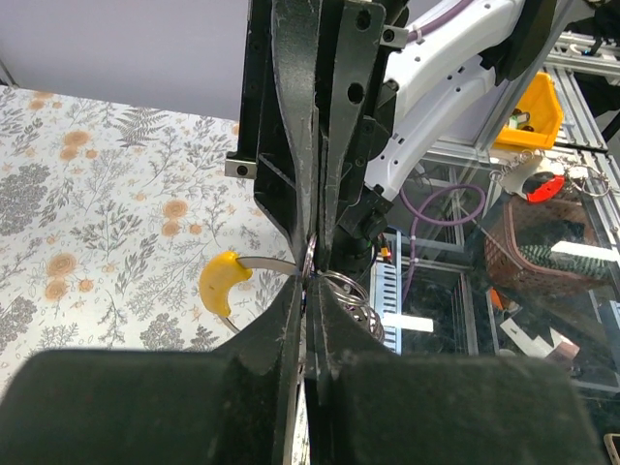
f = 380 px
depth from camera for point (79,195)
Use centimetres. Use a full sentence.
The camera sees point (79,195) at a depth of 62.3 cm.
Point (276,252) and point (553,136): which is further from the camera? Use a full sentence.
As for point (276,252) and point (553,136), the farther away is point (553,136).
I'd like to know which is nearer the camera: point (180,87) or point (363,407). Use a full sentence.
Out of point (180,87) and point (363,407), closest to the camera is point (363,407).
